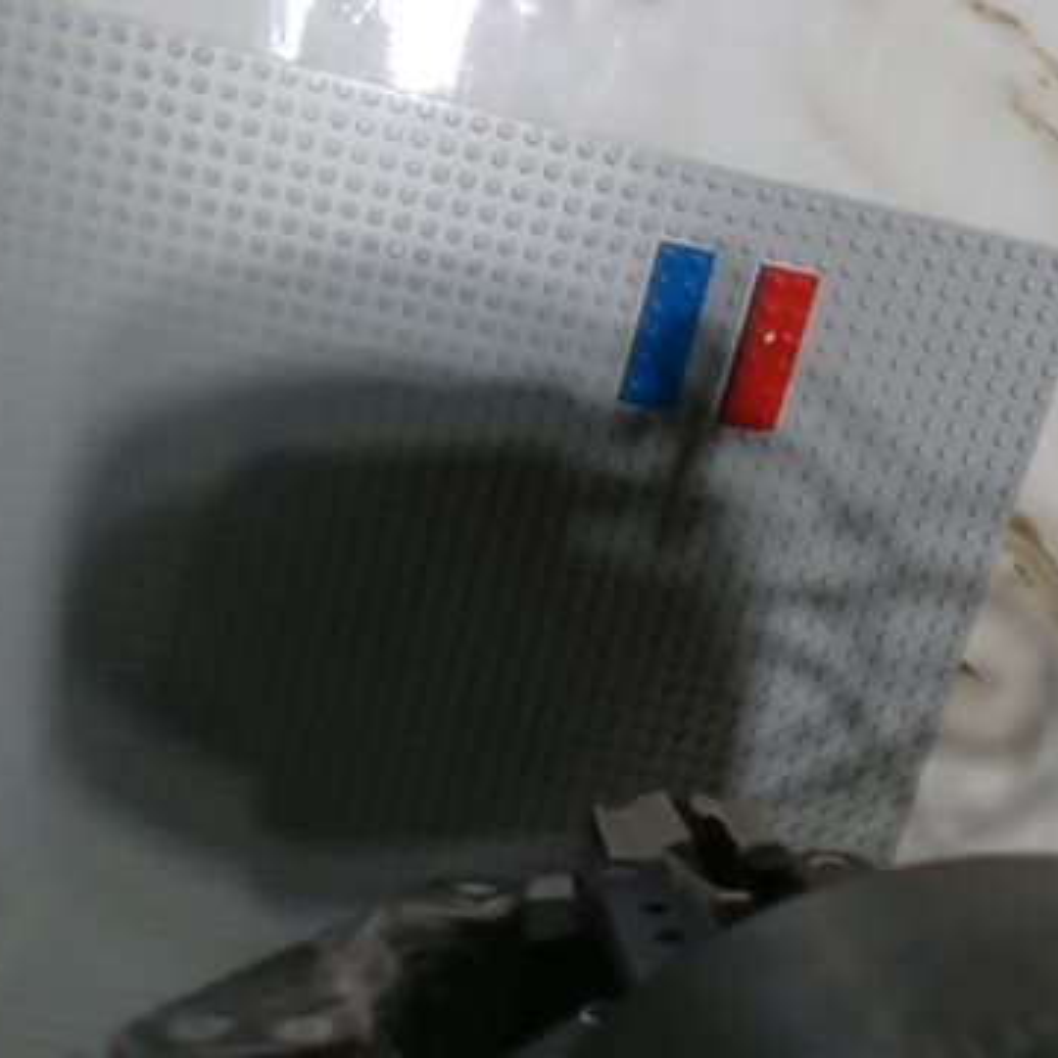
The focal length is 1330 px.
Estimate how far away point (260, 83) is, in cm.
38.0
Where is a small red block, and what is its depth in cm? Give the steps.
Position in the image: (789, 289)
Endpoints: (745, 426), (791, 271)
Size in pixels = sqrt((791 - 745)^2 + (426 - 271)^2) = 162 px
Actual size ≈ 4.8 cm
Depth = focal length * actual size / size in pixels = 1330 * 4.8 / 162 = 39.4 cm
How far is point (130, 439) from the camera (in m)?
0.403
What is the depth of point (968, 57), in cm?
39.3
